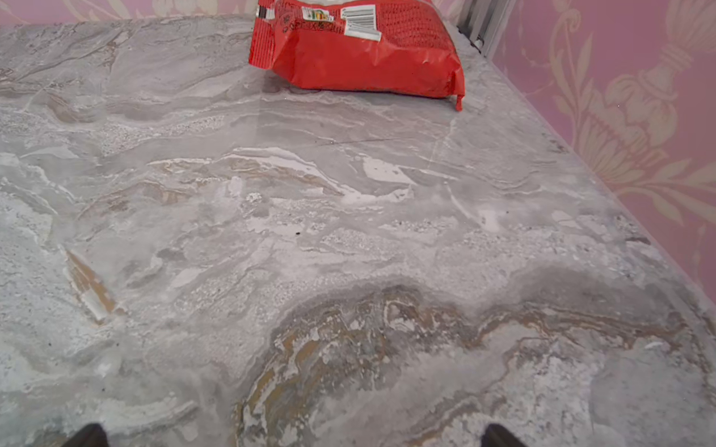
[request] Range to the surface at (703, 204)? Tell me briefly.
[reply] The surface at (703, 204) has a depth from the camera of 29.8 centimetres.
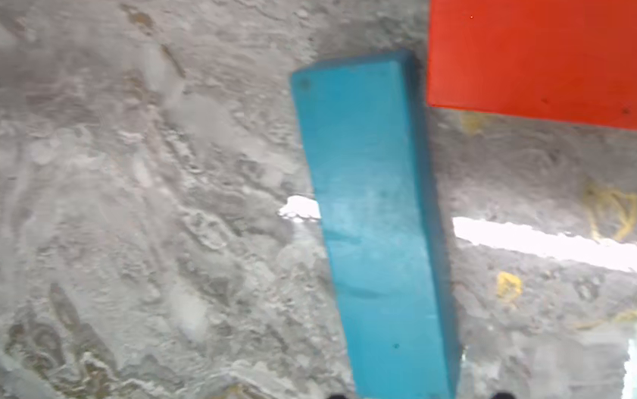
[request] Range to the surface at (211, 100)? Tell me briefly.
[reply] The surface at (211, 100) has a depth from the camera of 15.6 centimetres.
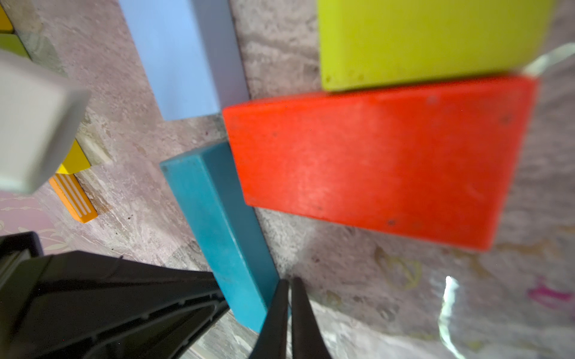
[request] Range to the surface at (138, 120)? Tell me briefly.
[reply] The surface at (138, 120) has a depth from the camera of 10.6 centimetres.
